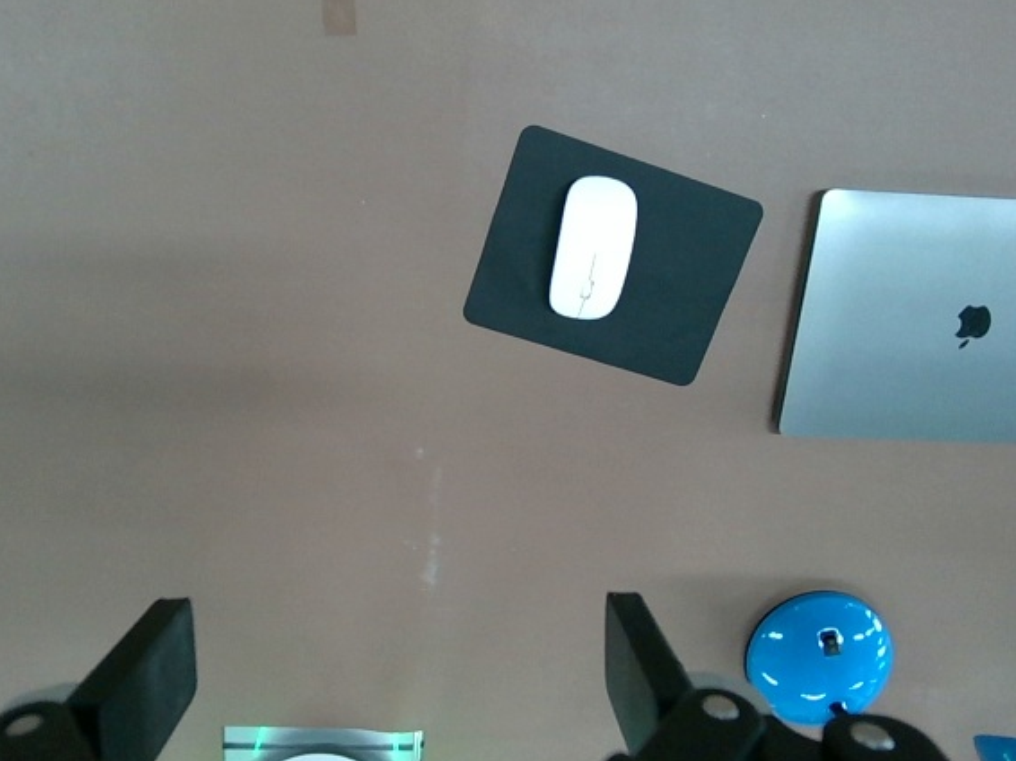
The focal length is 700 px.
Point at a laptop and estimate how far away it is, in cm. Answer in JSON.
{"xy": [902, 318], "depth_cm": 57.9}
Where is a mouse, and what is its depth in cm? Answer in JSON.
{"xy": [593, 246], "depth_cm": 53.7}
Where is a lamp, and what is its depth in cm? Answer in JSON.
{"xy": [817, 657], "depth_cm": 64.7}
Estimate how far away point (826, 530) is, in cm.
63.9
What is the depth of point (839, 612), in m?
0.642
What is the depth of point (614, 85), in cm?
52.7
